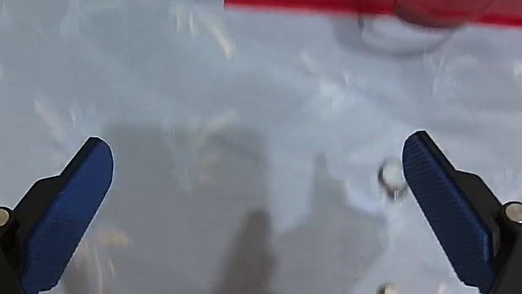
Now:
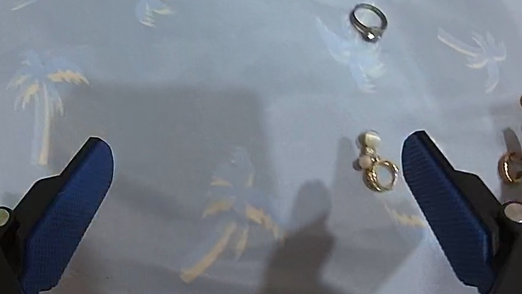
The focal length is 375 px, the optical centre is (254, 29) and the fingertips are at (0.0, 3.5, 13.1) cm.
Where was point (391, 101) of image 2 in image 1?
[409, 256]
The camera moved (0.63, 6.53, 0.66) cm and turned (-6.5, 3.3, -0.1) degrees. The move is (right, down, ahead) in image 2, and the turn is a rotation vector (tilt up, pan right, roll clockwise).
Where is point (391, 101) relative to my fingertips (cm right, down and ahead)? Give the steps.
Match in image 1: (409, 256)
Lens distortion: too large to triangulate
Depth by eye ≈ 16.9 cm
Right of the camera ≈ 6.6 cm
Down from the camera ≈ 3.5 cm
Offset = (right, down, depth) - fingertips = (6.6, 3.5, 16.9) - (0.0, 3.5, 13.1) = (6.6, 0.0, 3.8) cm
Between the fingers? no
